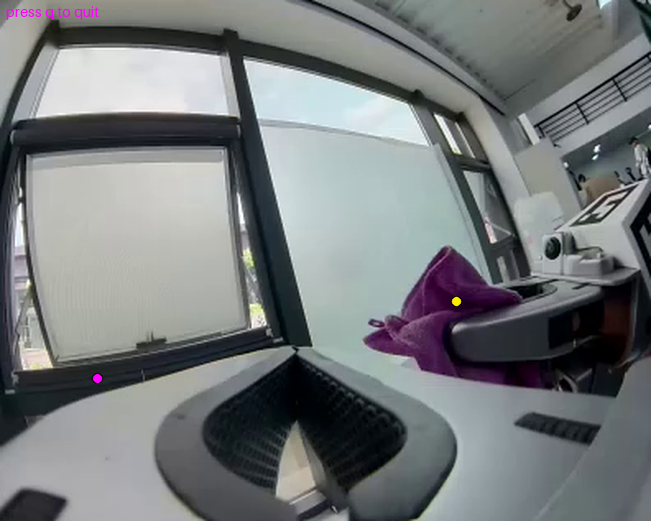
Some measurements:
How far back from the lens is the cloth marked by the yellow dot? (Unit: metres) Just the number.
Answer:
0.14
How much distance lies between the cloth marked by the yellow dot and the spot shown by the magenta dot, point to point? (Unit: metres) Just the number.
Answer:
0.78
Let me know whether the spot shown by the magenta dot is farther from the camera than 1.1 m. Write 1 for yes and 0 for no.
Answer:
0
